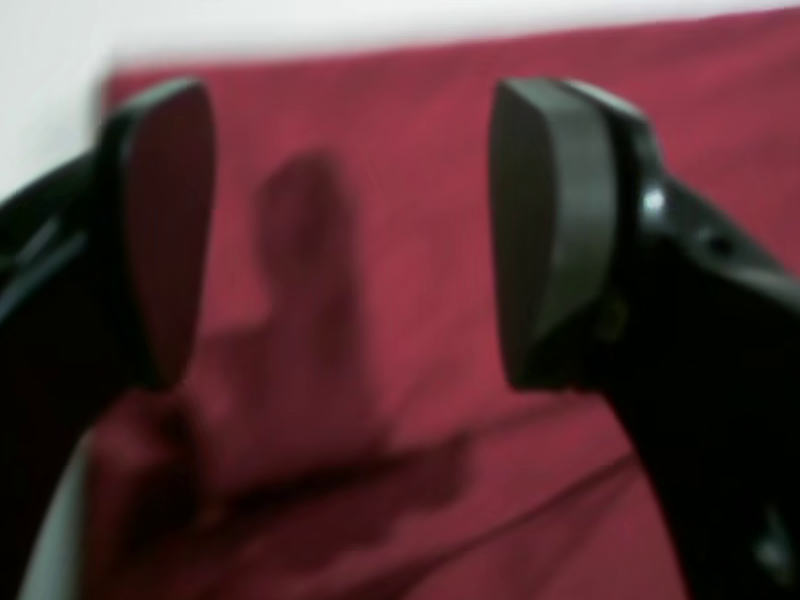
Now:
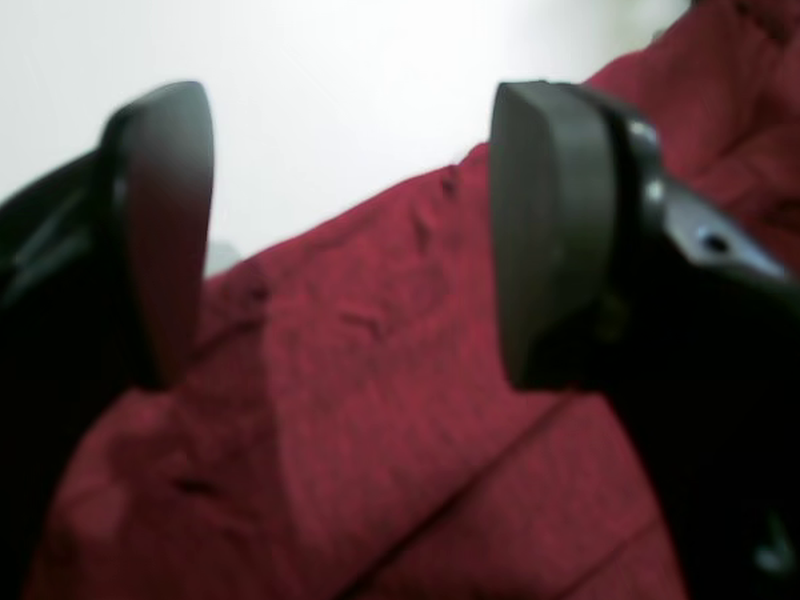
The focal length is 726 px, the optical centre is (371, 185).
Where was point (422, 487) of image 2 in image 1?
out of view
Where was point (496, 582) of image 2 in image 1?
out of view
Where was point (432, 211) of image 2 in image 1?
out of view
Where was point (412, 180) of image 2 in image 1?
out of view
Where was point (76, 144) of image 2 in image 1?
out of view
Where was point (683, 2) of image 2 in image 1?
out of view
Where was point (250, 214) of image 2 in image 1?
out of view
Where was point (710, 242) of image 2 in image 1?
on the gripper
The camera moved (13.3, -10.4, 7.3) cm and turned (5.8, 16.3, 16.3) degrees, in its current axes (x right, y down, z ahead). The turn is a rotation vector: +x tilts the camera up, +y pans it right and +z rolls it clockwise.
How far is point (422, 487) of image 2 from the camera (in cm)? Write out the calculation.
Match in image 1: out of view, so can't triangulate
Estimated depth ≈ 21.4 cm
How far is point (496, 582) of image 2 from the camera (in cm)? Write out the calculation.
Match in image 1: out of view, so can't triangulate
Estimated depth ≈ 21.1 cm
